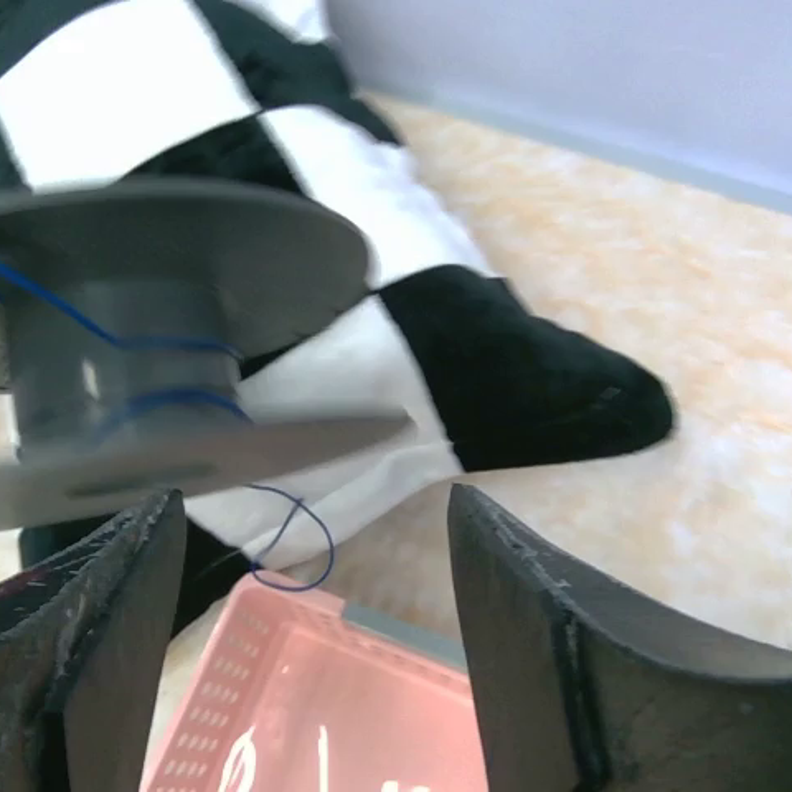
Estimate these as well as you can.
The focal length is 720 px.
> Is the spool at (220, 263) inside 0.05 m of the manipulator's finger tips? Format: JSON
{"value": false}
